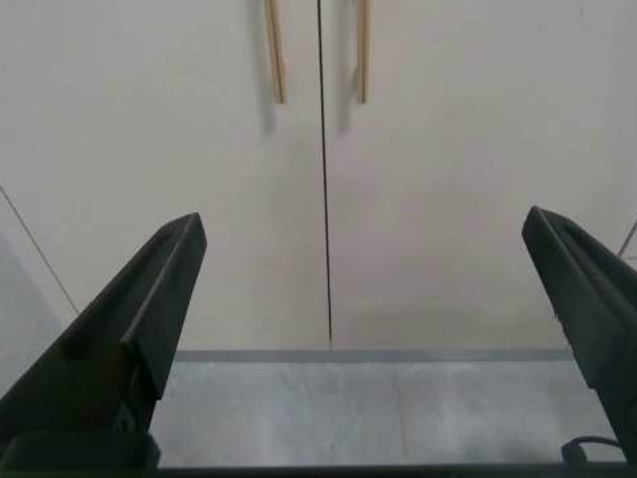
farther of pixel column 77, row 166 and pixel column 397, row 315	pixel column 397, row 315
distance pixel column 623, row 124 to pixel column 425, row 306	33.9cm
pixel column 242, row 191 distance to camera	51.0cm
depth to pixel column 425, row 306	64.3cm
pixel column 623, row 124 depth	44.8cm
